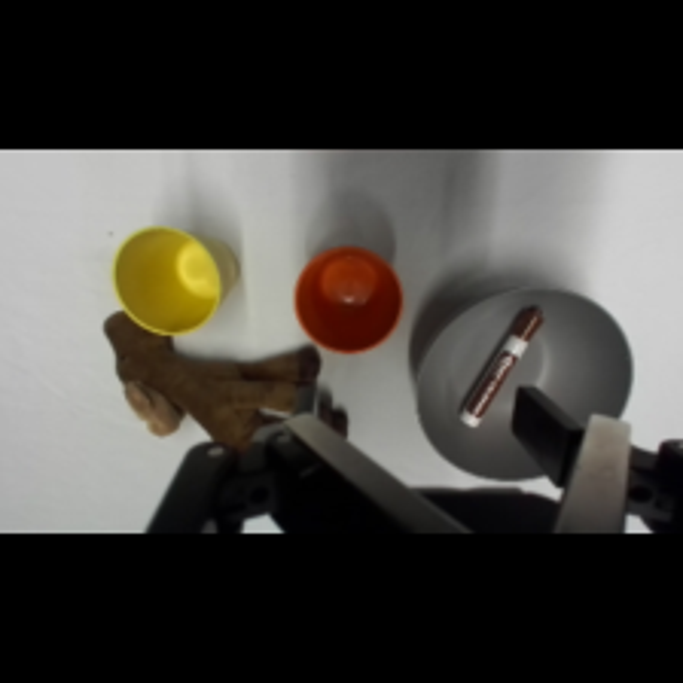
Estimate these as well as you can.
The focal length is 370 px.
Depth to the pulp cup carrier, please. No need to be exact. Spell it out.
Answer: No pulp cup carrier visible
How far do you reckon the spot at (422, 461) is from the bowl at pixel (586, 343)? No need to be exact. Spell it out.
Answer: One hundred ninety-five millimetres
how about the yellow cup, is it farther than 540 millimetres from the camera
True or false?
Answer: False
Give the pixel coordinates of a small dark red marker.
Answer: (501, 367)
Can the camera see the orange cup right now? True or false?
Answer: True
